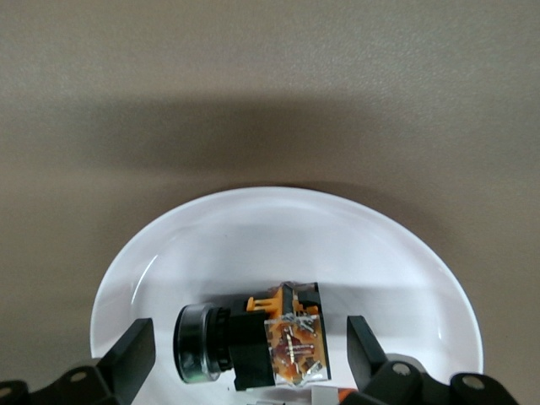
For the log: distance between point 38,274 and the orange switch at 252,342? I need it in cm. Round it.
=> about 13 centimeters
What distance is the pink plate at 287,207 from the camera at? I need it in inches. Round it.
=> about 6 inches
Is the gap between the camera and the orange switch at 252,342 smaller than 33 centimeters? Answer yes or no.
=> yes
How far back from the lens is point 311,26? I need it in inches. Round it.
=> about 5 inches
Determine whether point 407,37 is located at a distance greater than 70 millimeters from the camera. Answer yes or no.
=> yes
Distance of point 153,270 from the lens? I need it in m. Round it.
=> about 0.16 meters
